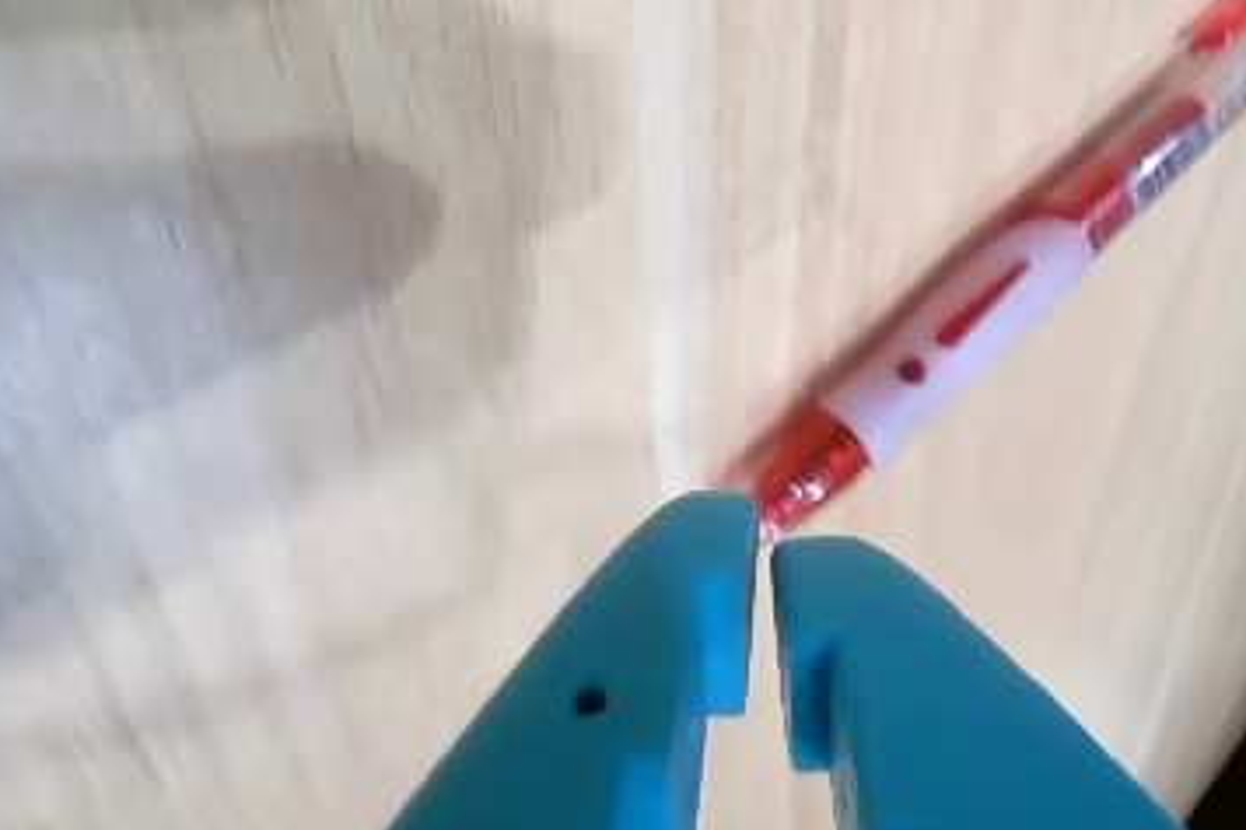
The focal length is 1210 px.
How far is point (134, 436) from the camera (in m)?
0.139
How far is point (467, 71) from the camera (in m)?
0.147
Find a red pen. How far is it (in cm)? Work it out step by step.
Pixel: (1093, 190)
Endpoints: (1050, 171), (1113, 237)
Size in pixels = sqrt((1113 - 1050)^2 + (237 - 171)^2) = 91 px
Real size: about 1.9 cm
Distance from the camera = focal length * real size / size in pixels = 1210 * 1.9 / 91 = 25.3 cm
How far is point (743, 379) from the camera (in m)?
0.209
